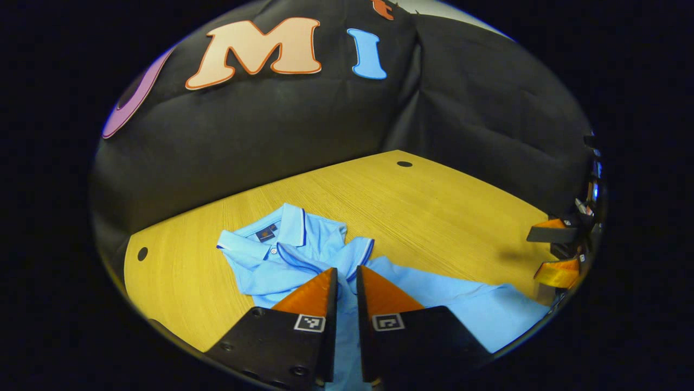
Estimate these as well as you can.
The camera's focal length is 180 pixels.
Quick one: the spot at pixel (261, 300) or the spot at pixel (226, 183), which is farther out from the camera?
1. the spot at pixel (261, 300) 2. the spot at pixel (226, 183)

2

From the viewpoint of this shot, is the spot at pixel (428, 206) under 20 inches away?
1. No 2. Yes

2

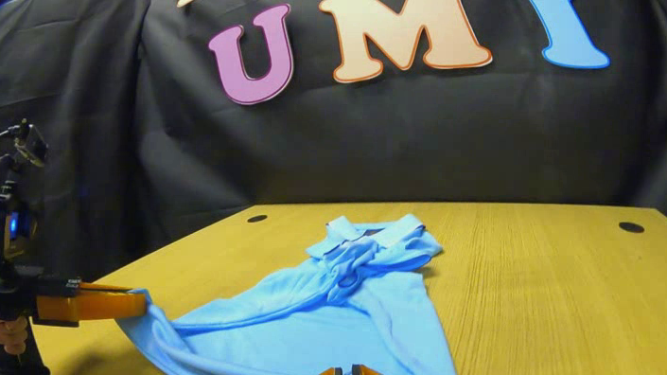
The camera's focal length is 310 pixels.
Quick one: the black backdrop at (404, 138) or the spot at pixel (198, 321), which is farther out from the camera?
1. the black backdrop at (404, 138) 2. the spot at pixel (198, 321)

1

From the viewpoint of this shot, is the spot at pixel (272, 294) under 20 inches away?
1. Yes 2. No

1

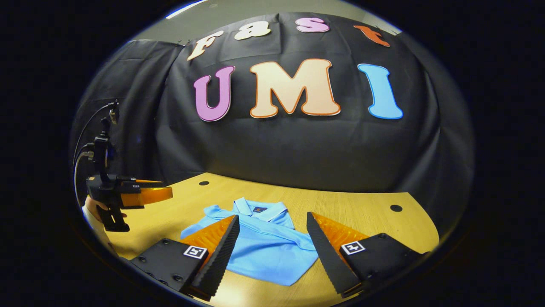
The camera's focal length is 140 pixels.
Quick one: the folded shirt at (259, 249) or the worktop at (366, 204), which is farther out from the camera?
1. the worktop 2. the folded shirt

1

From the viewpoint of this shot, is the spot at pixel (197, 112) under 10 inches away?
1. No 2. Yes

1

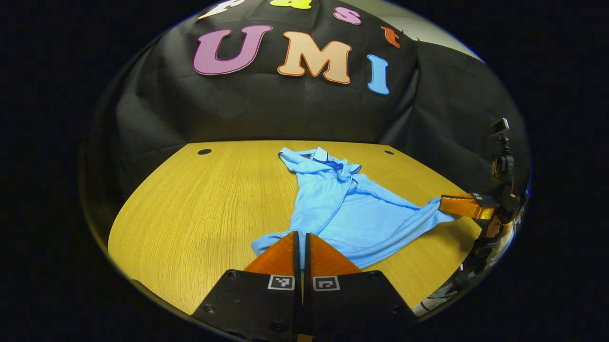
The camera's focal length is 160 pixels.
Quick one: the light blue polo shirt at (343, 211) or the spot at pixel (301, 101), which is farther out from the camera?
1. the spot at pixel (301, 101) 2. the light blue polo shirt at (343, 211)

1

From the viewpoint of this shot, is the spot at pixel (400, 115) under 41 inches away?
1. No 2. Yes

2

